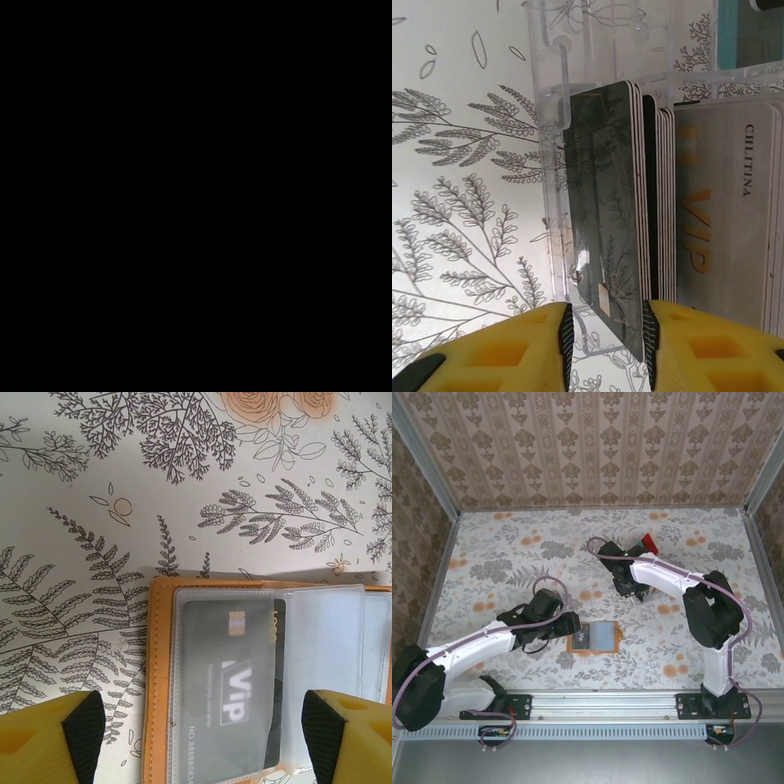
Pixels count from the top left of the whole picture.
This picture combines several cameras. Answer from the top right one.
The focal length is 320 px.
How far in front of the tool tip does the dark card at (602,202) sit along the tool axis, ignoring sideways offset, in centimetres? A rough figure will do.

approx. 3 cm

